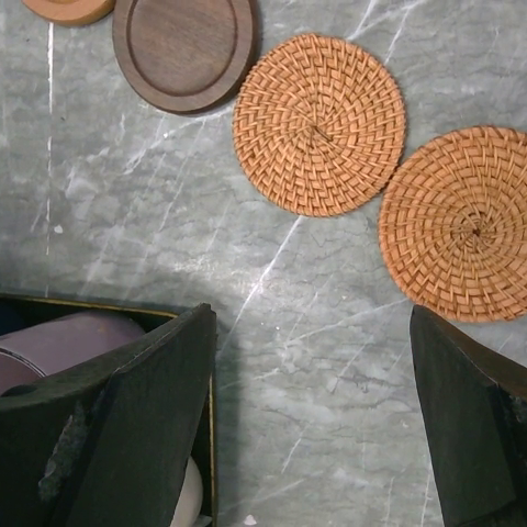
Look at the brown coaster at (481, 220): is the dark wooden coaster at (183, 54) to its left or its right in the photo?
left
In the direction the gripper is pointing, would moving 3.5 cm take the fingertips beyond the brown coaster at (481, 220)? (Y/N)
N
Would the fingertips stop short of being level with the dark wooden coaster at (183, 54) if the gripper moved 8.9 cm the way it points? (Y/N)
Y
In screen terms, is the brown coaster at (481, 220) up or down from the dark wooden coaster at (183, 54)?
down
